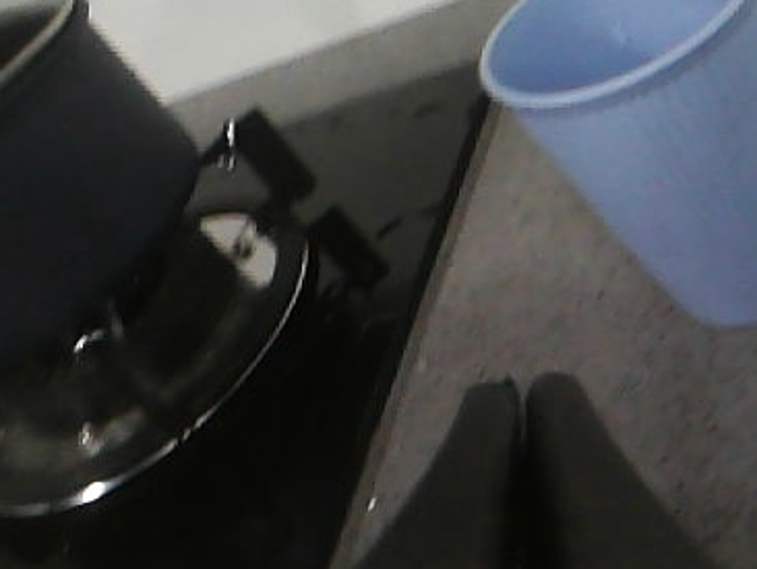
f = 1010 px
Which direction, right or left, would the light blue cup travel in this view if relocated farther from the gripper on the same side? right
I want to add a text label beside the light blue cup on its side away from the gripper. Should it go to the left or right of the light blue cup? right
